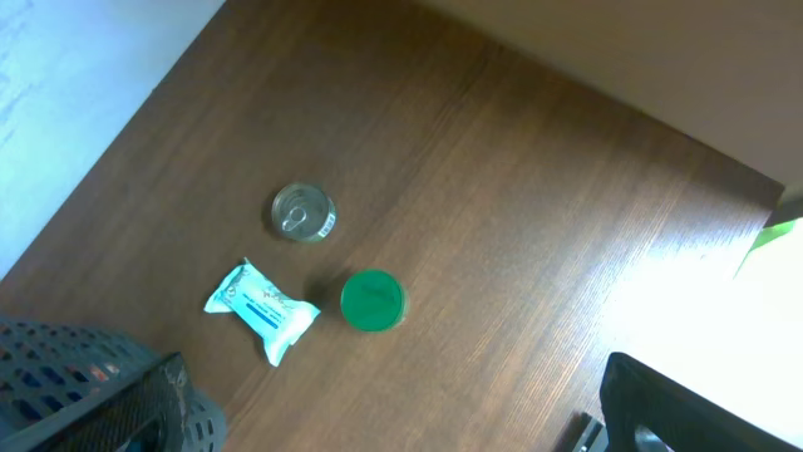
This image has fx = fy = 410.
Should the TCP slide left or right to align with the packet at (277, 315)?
Left.

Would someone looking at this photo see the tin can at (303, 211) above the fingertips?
Yes.

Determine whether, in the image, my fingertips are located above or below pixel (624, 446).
Above.

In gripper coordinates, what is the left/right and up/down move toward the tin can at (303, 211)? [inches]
Left: 4.8 inches, then down: 5.0 inches.

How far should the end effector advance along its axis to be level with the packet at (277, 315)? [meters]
0.322 meters.

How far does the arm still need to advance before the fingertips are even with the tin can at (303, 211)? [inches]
15.8 inches.

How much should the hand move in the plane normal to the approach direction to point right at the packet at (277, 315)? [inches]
Left: 5.7 inches, then down: 8.9 inches.

